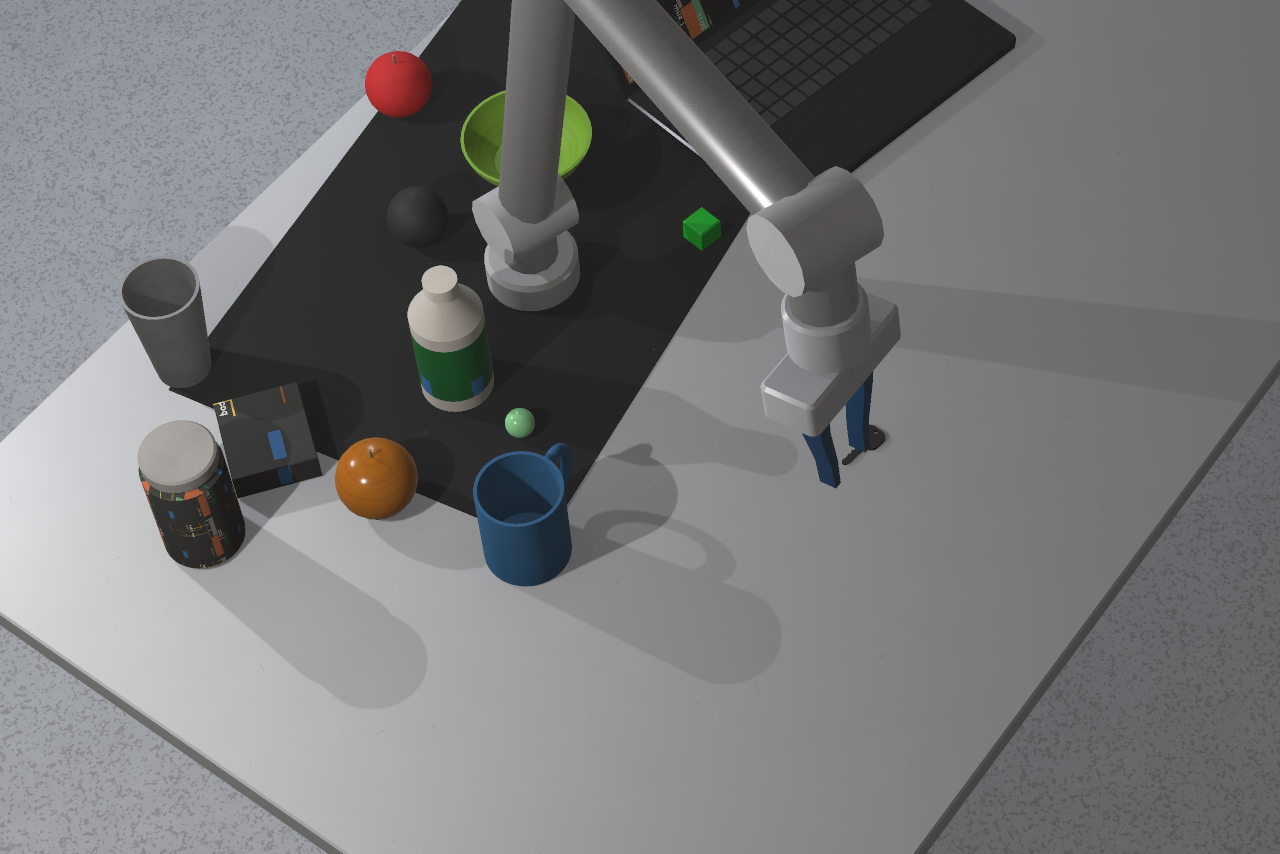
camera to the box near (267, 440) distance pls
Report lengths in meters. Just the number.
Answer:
2.23
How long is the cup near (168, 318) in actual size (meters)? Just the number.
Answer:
0.12
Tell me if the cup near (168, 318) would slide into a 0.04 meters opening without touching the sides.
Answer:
No
